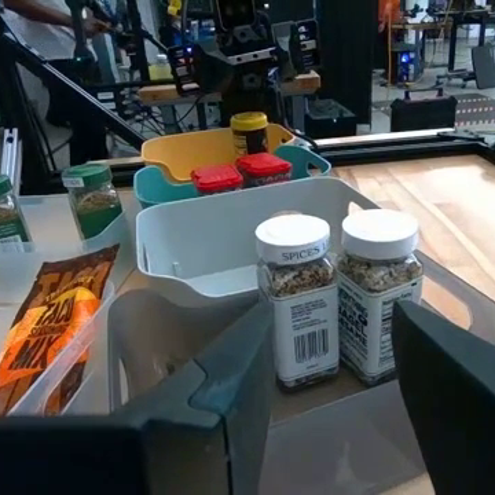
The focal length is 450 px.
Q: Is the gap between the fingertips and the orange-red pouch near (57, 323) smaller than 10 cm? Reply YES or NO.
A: NO
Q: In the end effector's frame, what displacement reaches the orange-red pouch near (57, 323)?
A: left 15.9 cm, down 9.1 cm, forward 15.2 cm
